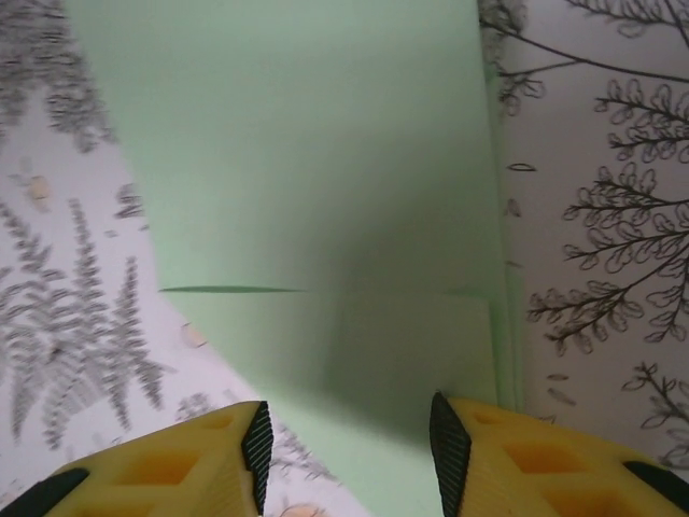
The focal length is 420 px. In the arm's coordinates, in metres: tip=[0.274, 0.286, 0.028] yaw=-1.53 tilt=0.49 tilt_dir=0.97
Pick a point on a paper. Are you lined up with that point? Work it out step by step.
Paper: at (350, 366)
Going straight down, the gripper lands at: (372, 393)
Error right in the picture ≈ -0.006 m
Error up in the picture ≈ 0.007 m
Picture right, in the arm's axes = (cos(yaw), sin(yaw)) = (cos(-1.53), sin(-1.53)) = (0.041, -0.999)
Picture up, in the arm's axes = (-sin(yaw), cos(yaw)) = (0.999, 0.041)
Move = error right · picture right + error up · picture up = -0.006 · (0.041, -0.999) + 0.007 · (0.999, 0.041) = (0.007, 0.006) m
Target = tip + move = (0.274, 0.286) + (0.007, 0.006) = (0.281, 0.292) m
Distance to move = √(0.007² + 0.006²) = 0.009 m
Lined up (within 0.02 m)? 0.009 < 0.02, so yes
